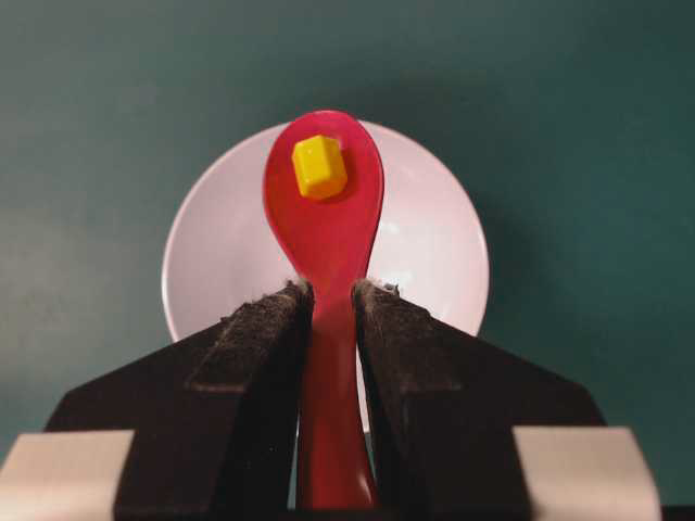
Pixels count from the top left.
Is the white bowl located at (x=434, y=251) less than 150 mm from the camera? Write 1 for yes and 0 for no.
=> 0
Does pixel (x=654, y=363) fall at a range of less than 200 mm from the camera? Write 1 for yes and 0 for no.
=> 0
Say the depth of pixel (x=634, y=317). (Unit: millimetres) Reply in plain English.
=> Roughly 384 mm.
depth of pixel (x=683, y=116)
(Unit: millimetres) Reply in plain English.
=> Depth: 411 mm.
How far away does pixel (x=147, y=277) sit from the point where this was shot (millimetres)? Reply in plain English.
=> Close to 409 mm.
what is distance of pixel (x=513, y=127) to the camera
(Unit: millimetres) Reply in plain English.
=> That's 416 mm.
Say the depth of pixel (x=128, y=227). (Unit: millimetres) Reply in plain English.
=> Depth: 418 mm.
